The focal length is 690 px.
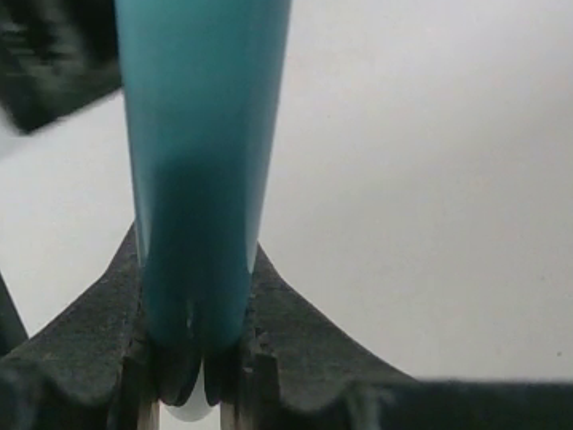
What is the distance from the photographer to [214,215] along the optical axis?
0.073 meters

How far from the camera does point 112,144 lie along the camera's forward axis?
1.401 feet

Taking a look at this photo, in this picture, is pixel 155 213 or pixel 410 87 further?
pixel 410 87

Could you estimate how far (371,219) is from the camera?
1.416ft

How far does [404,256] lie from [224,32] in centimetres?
38.5

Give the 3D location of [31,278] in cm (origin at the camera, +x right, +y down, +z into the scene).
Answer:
(-16.2, 4.1, 42.6)

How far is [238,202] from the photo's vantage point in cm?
7.2

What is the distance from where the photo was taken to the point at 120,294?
99mm

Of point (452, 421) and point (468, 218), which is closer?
point (452, 421)

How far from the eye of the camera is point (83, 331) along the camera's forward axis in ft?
0.280

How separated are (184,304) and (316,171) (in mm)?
348

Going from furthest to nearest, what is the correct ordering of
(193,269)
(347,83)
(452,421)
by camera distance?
1. (347,83)
2. (193,269)
3. (452,421)

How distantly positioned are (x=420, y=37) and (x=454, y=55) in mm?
23

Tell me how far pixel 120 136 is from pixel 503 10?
0.251 m

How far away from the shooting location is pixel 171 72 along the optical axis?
59 mm

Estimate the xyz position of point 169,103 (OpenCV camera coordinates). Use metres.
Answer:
(-0.011, -0.010, 0.061)

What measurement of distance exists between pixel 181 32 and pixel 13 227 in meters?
0.406

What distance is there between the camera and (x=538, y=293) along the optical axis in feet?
1.427

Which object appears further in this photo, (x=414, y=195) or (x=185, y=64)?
(x=414, y=195)

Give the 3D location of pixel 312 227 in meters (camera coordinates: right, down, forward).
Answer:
(0.014, 0.007, 0.431)

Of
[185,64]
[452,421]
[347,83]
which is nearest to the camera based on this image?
[452,421]

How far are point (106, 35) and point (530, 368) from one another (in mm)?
405

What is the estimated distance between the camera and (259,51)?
0.194 feet
